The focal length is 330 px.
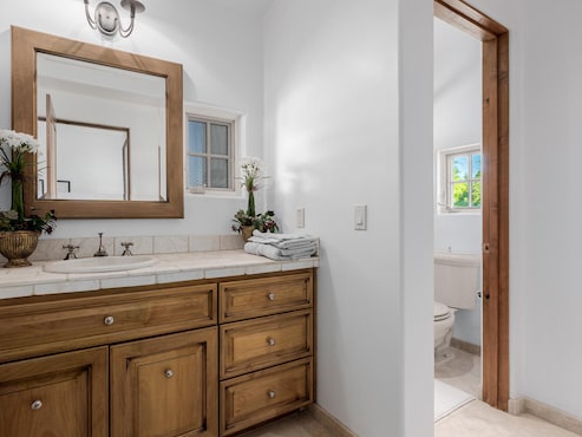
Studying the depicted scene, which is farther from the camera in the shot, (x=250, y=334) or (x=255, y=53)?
(x=255, y=53)

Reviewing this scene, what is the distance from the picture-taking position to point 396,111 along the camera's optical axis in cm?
140

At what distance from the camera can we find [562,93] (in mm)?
1833

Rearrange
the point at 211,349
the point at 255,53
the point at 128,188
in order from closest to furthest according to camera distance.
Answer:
the point at 211,349 < the point at 128,188 < the point at 255,53

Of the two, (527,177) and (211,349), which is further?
(527,177)

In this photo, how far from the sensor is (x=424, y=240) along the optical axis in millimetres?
1460

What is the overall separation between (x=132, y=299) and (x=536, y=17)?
8.25 ft

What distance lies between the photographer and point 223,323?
1485 millimetres

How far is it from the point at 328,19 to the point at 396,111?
74 cm

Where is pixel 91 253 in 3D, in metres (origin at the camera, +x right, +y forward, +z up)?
(-1.07, 1.65, -0.19)

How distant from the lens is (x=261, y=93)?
230 cm

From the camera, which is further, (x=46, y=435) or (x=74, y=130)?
(x=74, y=130)

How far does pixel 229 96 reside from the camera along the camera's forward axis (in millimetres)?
2159

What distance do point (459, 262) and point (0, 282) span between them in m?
2.83

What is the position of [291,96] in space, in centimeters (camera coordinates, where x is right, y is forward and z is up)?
(-1, 204, 75)

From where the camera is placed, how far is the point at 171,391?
1344mm

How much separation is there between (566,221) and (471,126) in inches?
47.9

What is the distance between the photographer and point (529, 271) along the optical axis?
194 centimetres

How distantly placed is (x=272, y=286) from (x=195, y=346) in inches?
18.2

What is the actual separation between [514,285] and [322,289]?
109 cm

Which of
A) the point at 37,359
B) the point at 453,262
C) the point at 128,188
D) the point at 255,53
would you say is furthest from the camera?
the point at 453,262

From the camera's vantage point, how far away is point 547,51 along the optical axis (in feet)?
6.21

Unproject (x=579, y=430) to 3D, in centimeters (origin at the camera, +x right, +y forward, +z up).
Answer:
(143, 174, -106)
